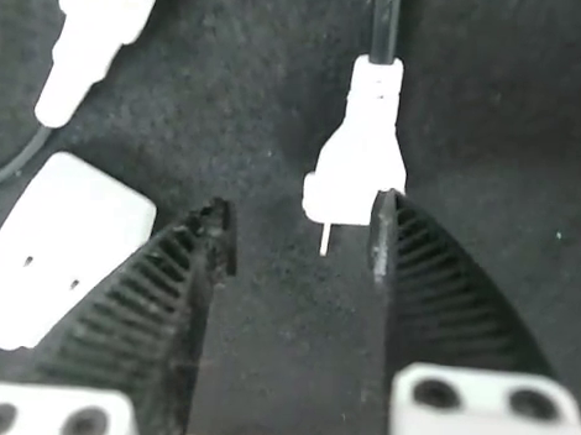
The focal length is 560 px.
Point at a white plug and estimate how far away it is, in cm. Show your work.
Position in the image: (360, 161)
Opposite edges: (326, 143), (406, 177)
Span in the image = sqrt((406 - 326)^2 + (177 - 143)^2) = 87 px
Physical span: about 2.0 cm
Distance from the camera = focal length * physical span / span in the image = 560 * 2.0 / 87 = 12.9 cm
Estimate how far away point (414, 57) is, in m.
0.120
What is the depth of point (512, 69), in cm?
12.1
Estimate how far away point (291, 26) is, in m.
0.118
